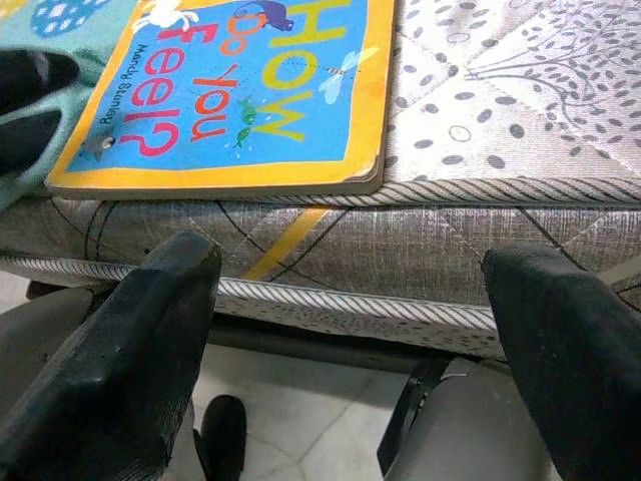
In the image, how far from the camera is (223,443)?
59.0 centimetres

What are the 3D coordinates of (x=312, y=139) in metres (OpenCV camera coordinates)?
(-0.004, -0.047, 0.196)

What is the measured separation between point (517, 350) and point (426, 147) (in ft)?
0.380

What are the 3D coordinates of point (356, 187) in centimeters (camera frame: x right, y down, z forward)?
(1.5, -2.1, 17.8)

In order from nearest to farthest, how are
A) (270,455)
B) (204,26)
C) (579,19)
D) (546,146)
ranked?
(546,146), (579,19), (204,26), (270,455)

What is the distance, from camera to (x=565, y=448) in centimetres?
6.9

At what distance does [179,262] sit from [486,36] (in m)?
0.197

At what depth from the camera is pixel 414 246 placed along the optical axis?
0.177 metres

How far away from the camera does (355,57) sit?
0.216 metres

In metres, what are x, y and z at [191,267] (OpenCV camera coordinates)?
(-0.025, 0.006, 0.078)

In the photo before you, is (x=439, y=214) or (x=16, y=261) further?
(x=16, y=261)

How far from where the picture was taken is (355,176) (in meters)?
0.176

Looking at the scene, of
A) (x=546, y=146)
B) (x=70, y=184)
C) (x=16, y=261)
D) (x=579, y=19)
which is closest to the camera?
(x=546, y=146)

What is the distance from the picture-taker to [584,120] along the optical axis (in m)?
0.161

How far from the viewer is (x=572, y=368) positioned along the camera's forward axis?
65 mm

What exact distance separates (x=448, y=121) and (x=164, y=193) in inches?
5.74

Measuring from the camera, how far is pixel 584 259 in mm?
148

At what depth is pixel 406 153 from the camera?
0.607 ft

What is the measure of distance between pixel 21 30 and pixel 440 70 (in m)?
0.367

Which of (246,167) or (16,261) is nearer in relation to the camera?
(246,167)

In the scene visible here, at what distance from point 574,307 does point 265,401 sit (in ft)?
2.002

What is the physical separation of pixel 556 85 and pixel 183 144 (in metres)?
0.182

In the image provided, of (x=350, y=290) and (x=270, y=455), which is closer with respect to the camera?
(x=350, y=290)
